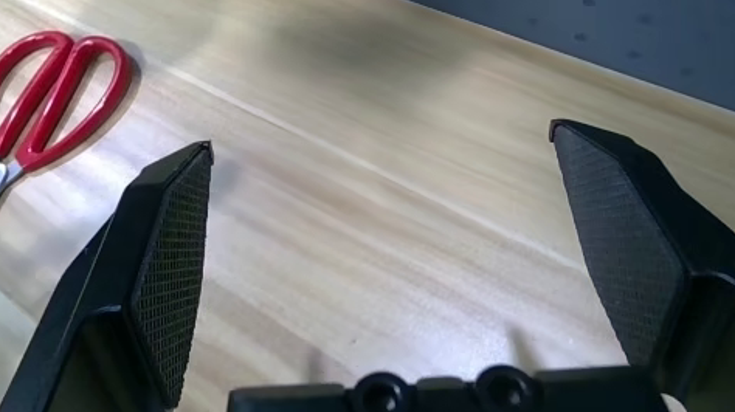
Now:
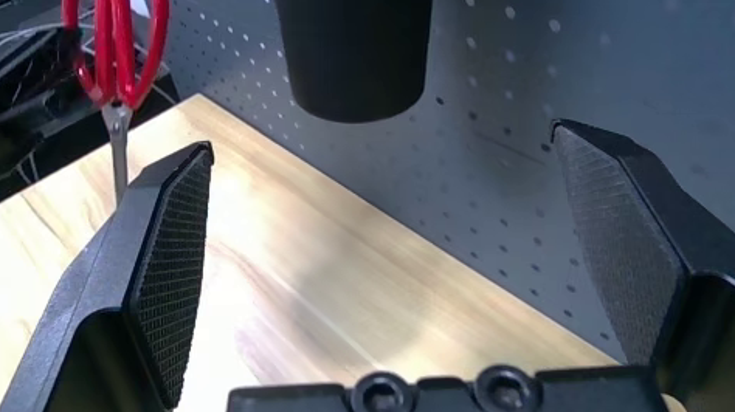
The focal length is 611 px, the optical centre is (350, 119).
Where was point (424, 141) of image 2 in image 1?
out of view
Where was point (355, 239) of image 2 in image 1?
out of view
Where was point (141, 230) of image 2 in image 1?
on the gripper
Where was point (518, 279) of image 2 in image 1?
out of view
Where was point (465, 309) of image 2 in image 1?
out of view
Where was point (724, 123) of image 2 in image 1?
out of view
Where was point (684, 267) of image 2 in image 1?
on the gripper
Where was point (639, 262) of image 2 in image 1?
on the gripper
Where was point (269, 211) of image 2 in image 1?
out of view
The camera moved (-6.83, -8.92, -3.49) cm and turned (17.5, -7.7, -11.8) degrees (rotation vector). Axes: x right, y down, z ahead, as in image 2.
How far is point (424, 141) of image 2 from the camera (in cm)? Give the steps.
Match in image 1: out of view, so can't triangulate
Depth by eye ~ 38.3 cm
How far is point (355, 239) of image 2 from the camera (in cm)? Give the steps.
Match in image 1: out of view, so can't triangulate
Depth by eye ~ 44.5 cm
